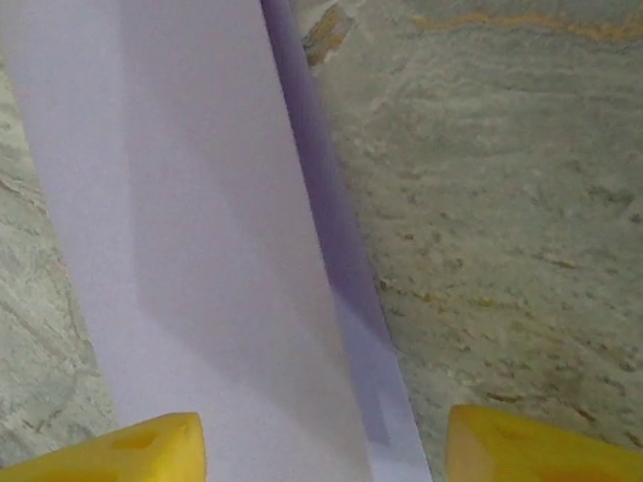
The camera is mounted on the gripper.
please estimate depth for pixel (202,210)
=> ~4.9 inches
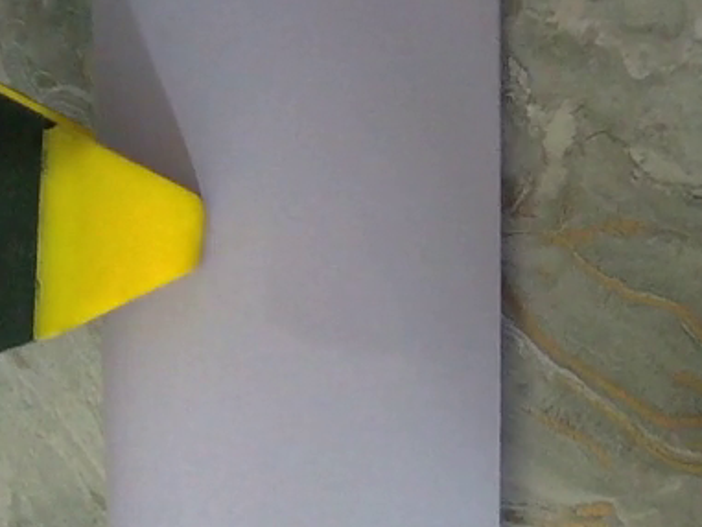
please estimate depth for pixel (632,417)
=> ~4.8 inches
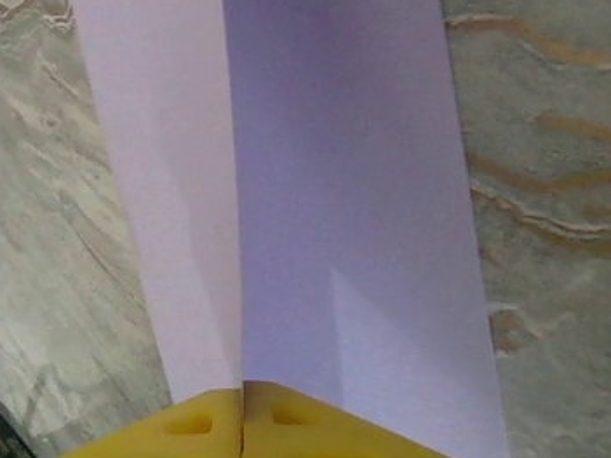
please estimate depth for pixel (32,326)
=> ~12.3 inches
